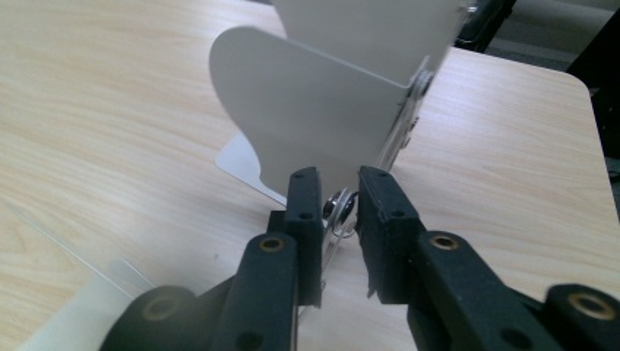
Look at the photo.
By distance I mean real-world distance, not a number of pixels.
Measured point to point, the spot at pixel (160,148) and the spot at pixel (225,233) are 10.5 cm apart.
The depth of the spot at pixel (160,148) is 28.4 cm.
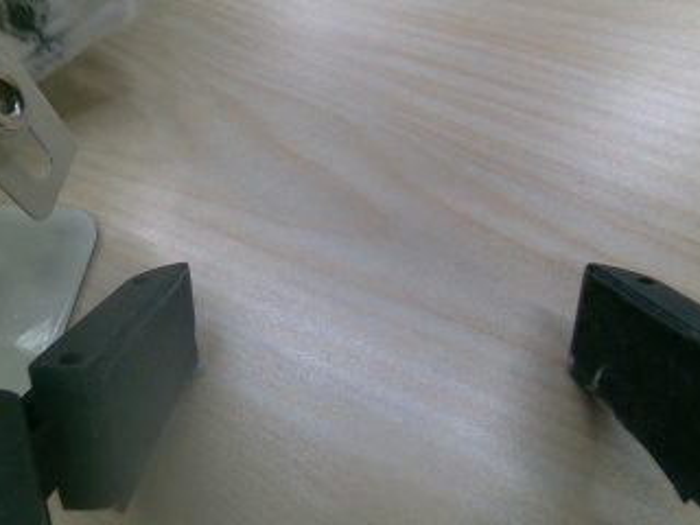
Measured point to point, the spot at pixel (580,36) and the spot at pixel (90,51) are 15.7 cm apart.
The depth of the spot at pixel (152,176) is 12.5 cm.
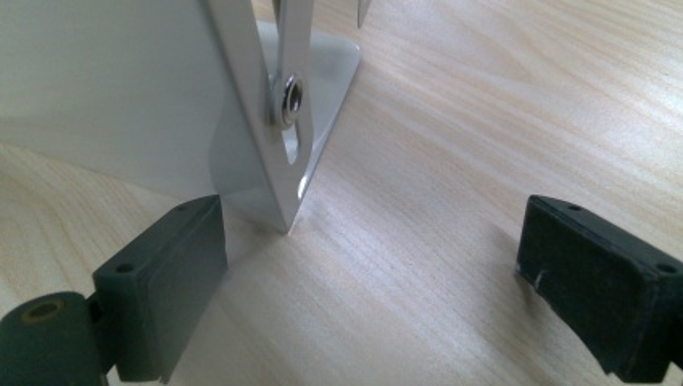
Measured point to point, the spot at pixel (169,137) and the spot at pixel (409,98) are 8.8 cm apart.
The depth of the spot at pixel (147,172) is 9.3 cm.
